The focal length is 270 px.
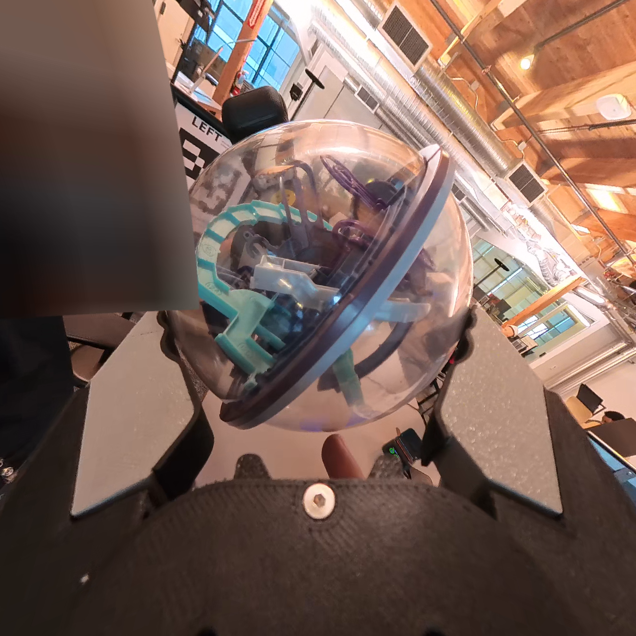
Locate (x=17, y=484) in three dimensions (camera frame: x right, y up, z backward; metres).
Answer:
(-0.062, -0.034, -0.055)

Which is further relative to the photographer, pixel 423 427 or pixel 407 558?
pixel 423 427

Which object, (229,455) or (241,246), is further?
(229,455)

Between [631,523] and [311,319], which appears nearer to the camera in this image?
[631,523]

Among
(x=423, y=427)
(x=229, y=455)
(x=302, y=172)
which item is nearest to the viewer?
(x=302, y=172)

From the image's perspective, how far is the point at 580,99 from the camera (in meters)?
2.791

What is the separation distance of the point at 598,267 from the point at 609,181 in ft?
7.382

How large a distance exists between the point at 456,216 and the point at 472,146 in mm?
5342

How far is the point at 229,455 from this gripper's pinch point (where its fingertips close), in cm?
43.5

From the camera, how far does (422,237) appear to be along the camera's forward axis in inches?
3.30

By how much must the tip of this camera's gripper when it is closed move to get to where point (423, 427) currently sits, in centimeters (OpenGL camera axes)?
(38.9, -41.7, -83.4)

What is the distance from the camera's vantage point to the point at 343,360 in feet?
0.307

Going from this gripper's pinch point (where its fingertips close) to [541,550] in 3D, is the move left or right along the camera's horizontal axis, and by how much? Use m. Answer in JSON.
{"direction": "right", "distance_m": 0.040}

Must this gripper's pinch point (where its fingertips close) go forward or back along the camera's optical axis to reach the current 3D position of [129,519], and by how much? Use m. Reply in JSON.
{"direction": "back", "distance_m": 0.102}

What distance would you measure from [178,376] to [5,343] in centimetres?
39.3

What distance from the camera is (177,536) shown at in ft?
0.148

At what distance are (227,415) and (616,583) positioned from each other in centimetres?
10.2

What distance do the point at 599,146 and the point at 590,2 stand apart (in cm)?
197.0

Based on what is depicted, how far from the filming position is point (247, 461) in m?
0.059

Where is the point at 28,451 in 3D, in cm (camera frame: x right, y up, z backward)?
(-36.6, -17.0, -33.8)

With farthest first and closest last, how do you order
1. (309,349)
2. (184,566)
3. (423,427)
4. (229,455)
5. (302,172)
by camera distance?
1. (423,427)
2. (229,455)
3. (302,172)
4. (309,349)
5. (184,566)

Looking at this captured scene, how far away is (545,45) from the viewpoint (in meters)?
3.006

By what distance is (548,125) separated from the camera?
4027 mm

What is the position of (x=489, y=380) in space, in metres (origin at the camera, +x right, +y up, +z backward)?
(0.052, -0.019, -0.081)

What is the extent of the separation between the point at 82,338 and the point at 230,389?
57.9 centimetres

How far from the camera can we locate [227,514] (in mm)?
48

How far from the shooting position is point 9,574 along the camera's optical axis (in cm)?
4.4
